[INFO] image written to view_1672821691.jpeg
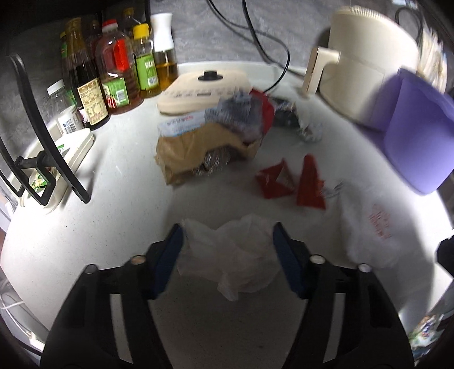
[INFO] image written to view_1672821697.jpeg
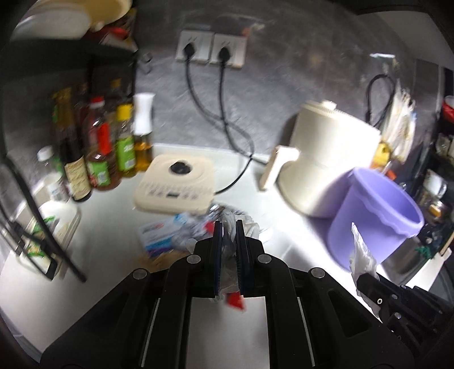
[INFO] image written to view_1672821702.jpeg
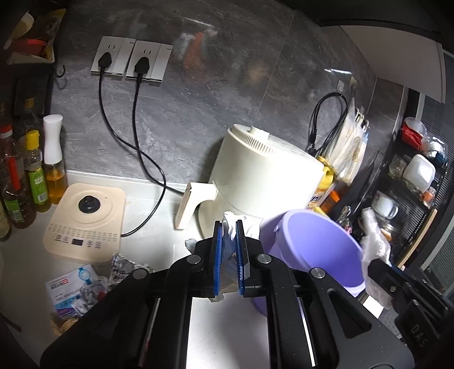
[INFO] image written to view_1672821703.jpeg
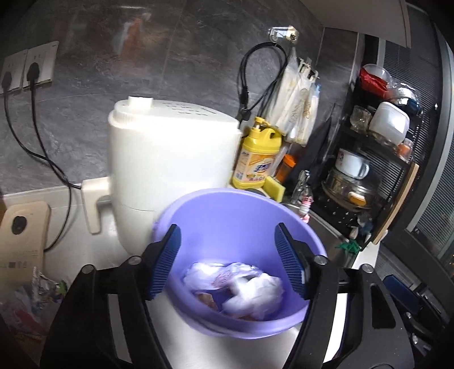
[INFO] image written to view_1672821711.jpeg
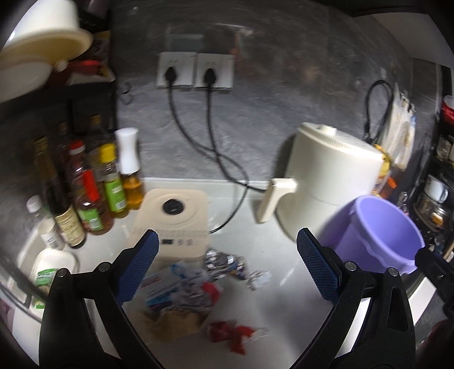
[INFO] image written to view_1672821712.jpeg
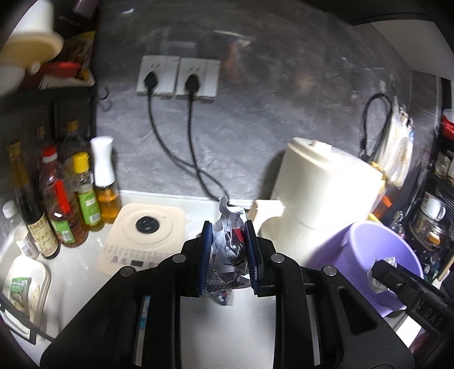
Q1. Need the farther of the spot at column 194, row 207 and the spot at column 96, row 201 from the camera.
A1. The spot at column 194, row 207.

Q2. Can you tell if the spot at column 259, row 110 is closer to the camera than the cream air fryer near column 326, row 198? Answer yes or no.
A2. No.

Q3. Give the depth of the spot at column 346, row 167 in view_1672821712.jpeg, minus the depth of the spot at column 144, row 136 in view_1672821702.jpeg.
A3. -155 millimeters.

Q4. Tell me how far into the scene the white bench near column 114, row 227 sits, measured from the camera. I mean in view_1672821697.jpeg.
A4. Approximately 275 millimeters.

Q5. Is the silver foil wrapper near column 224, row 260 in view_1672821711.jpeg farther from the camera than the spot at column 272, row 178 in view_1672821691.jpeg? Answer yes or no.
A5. Yes.

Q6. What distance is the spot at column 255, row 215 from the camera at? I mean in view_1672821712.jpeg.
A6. Approximately 331 millimeters.

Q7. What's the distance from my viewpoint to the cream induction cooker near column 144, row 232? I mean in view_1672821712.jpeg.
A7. Approximately 337 millimeters.

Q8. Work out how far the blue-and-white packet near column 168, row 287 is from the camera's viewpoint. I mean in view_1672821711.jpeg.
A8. Approximately 238 millimeters.

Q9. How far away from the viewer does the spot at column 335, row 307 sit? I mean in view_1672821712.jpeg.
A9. Approximately 40 millimeters.

